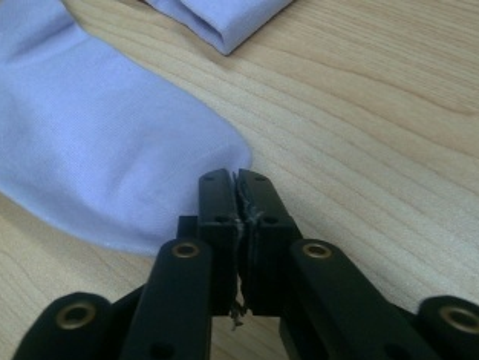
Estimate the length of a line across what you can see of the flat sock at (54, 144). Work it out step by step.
True size ≈ 7.8 cm
Endpoints: (17, 203), (115, 50)
Apparent size = sqrt((115 - 17)^2 + (203 - 50)^2) = 182 px
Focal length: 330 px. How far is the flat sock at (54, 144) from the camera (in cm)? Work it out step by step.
Distance from the camera = focal length * true size / apparent size = 330 * 7.8 / 182 = 14.1 cm
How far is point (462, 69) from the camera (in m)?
0.127
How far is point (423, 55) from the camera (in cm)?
13.2
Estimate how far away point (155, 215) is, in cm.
10.0
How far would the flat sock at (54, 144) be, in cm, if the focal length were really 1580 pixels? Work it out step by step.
Distance from the camera = focal length * true size / apparent size = 1580 * 7.8 / 182 = 67.7 cm
